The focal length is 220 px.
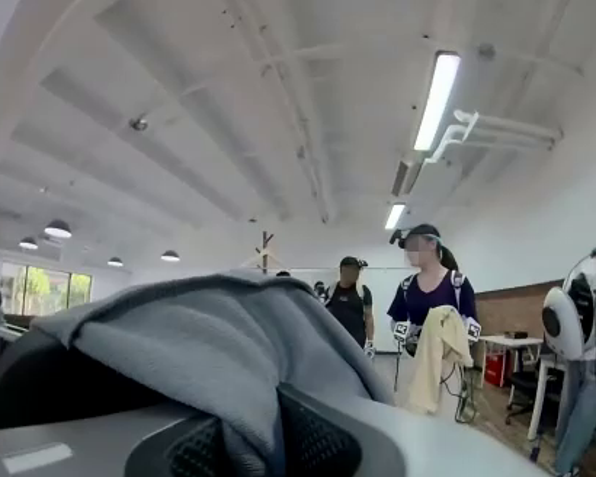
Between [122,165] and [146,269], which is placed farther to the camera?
[146,269]

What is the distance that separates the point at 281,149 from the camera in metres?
3.63

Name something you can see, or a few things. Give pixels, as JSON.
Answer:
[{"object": "grey cloth", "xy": [191, 333]}]

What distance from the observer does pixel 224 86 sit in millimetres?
2421

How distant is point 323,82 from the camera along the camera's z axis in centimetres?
232.4

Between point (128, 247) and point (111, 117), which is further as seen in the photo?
point (128, 247)

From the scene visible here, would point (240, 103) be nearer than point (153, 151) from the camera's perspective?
Yes

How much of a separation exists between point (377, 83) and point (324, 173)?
1.94 metres

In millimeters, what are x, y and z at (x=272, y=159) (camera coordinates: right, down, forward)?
(-435, -1436, 3923)

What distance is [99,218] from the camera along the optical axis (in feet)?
18.20

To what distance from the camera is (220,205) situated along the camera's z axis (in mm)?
5685

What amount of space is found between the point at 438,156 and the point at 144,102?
150.59 inches

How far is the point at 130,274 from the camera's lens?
6563 mm

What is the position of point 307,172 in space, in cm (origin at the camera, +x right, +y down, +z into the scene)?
(17.9, -117.9, 393.9)

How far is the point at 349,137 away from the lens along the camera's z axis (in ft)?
10.47

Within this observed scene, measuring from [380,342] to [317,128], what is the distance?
495.3cm

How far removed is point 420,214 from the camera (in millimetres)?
4759

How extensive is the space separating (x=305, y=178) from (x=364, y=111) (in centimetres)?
179.3
